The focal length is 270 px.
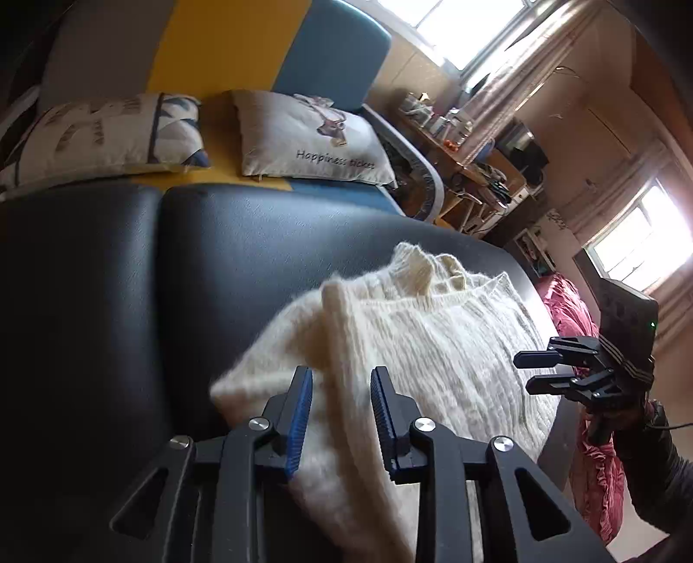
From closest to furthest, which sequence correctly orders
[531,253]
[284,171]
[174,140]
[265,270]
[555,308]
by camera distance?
[265,270] → [174,140] → [284,171] → [555,308] → [531,253]

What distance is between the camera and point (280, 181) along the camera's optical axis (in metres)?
0.59

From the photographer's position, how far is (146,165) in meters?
0.35

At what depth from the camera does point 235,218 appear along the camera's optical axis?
20.1 centimetres

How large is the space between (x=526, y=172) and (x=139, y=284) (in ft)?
9.36

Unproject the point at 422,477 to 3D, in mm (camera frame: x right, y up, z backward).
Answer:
(24, -52, -65)

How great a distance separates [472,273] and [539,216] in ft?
8.83

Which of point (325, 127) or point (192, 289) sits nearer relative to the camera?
point (192, 289)

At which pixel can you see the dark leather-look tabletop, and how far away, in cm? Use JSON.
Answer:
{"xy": [216, 259], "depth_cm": 17.3}

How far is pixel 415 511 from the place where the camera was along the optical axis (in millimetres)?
95

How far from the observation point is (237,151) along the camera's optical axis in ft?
1.81

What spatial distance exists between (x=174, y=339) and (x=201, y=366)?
23 mm

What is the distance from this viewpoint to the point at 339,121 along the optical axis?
65.4 cm

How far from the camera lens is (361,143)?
27.52 inches

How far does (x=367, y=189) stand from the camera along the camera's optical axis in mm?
797

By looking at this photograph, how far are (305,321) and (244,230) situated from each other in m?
0.10

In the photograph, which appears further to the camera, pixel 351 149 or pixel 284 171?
pixel 351 149

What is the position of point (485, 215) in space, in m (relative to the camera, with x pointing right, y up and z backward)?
(1.069, 0.642, -1.695)
